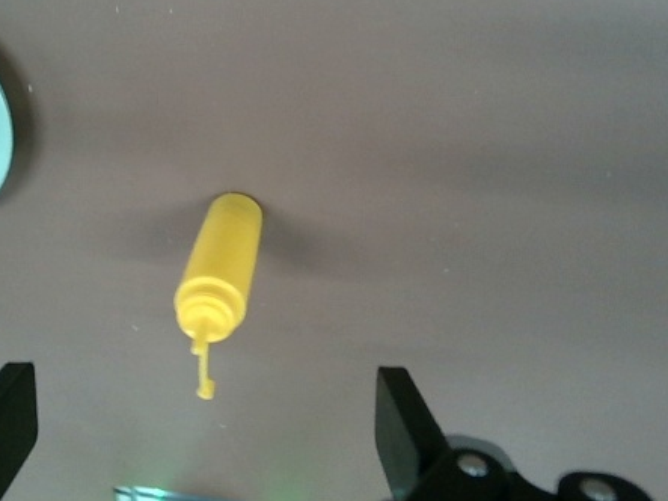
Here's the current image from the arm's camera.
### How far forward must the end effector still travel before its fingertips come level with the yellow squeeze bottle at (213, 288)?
Something like 22.0 centimeters.

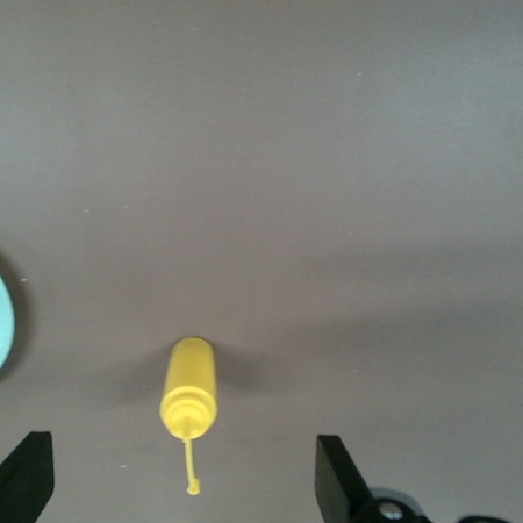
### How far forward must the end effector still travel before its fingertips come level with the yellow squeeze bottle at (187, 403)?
Something like 20.8 centimeters.

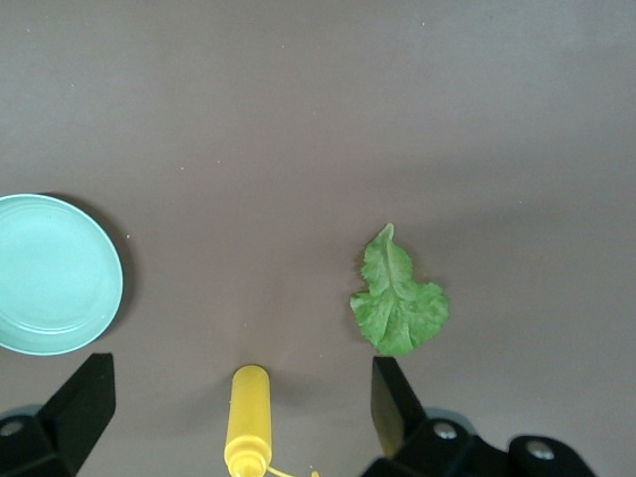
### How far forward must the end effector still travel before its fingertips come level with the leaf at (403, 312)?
Something like 37.5 centimeters.

